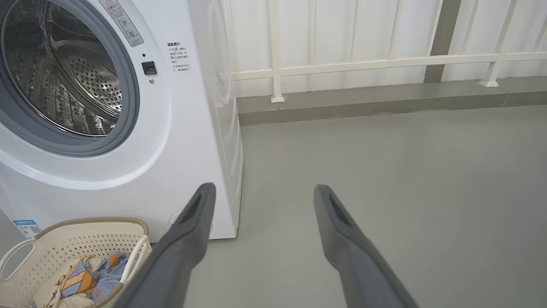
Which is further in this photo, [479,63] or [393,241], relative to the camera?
[479,63]

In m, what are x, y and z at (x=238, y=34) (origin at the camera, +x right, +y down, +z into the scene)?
(-0.163, -0.561, 1.154)

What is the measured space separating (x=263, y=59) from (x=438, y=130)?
824 mm

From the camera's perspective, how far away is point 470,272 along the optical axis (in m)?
0.55

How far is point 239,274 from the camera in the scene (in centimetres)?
57.0

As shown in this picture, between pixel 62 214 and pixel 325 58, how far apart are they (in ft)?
3.87

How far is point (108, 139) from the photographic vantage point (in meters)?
0.48

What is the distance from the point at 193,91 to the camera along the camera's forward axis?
1.391ft

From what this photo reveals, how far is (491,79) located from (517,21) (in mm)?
259

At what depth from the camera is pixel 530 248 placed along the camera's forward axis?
0.59 m

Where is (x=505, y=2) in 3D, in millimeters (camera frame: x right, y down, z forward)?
(1014, -660, 1099)

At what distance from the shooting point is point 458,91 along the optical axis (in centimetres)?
124.6

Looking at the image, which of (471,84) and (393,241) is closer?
(393,241)

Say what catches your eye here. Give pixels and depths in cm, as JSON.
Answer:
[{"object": "white railing", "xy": [273, 35], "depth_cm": 112.5}]

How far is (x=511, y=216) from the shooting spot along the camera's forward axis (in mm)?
673

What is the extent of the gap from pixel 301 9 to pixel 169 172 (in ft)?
3.19

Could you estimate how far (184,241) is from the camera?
7.5 cm

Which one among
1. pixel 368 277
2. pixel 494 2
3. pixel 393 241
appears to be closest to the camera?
pixel 368 277
